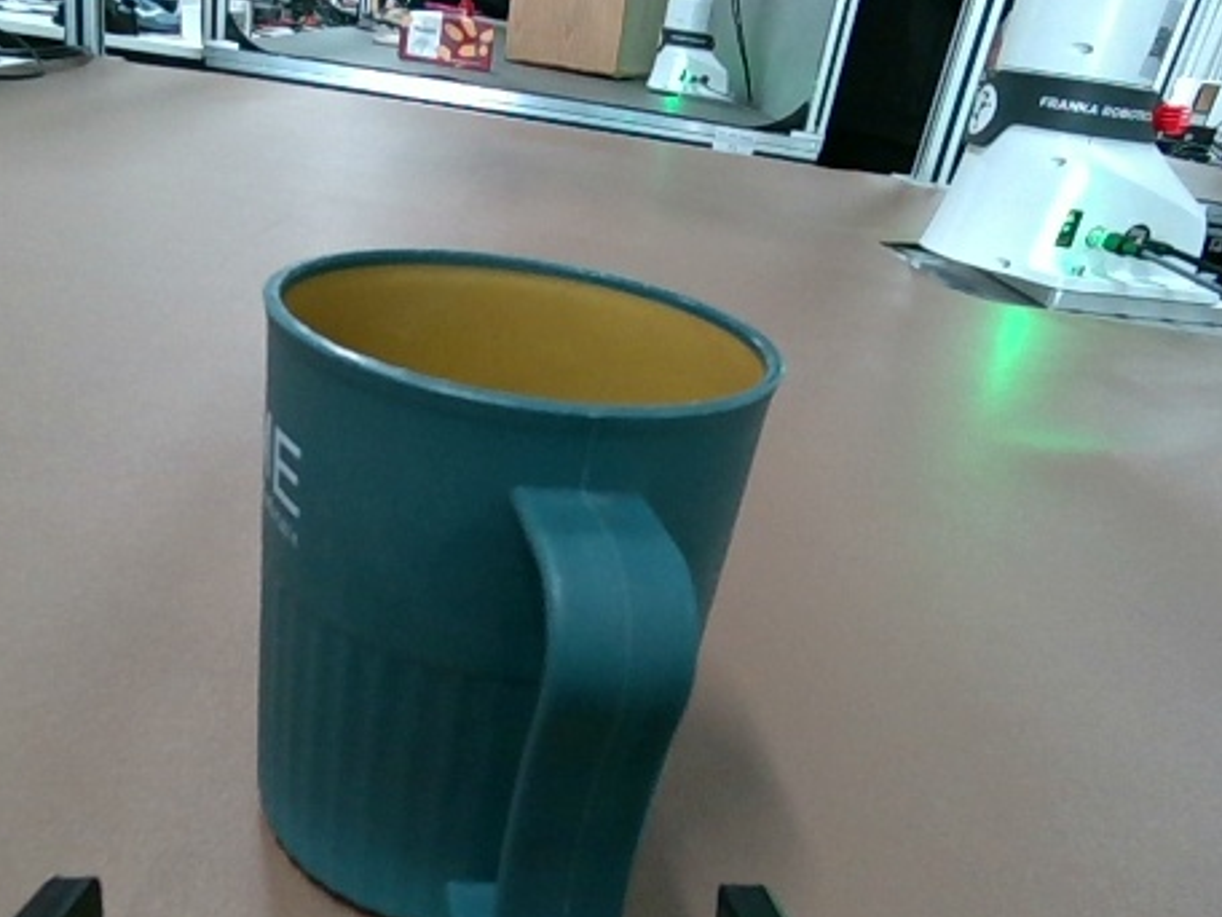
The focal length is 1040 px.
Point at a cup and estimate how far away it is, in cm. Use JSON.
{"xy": [510, 443], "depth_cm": 12.8}
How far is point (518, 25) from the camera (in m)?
2.71
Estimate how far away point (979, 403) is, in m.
0.49
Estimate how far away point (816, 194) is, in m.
1.11
